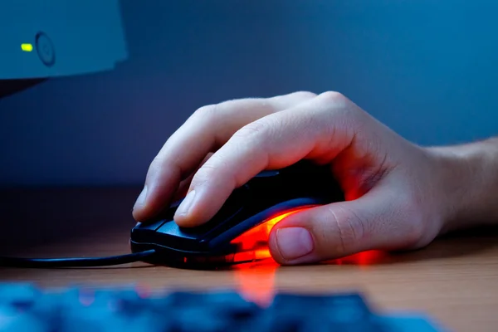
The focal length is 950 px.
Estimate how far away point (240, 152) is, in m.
0.47
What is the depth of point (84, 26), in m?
0.60
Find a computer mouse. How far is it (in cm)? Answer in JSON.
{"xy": [238, 218], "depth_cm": 46.0}
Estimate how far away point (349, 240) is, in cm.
46.6
